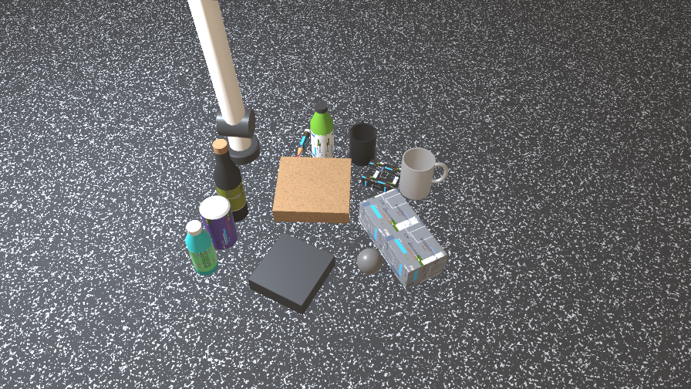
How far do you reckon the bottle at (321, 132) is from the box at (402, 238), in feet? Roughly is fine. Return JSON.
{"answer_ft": 1}
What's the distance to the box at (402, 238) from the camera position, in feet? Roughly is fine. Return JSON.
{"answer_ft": 4}
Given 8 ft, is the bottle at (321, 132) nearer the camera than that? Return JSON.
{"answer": true}
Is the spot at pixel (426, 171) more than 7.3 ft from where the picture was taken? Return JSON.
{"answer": false}
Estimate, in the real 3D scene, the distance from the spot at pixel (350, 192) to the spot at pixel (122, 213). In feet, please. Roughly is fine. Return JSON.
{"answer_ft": 2}
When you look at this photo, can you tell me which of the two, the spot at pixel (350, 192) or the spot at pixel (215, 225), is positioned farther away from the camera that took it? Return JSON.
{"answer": "spot at pixel (350, 192)"}
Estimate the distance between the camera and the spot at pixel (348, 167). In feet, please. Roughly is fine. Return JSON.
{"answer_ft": 5}
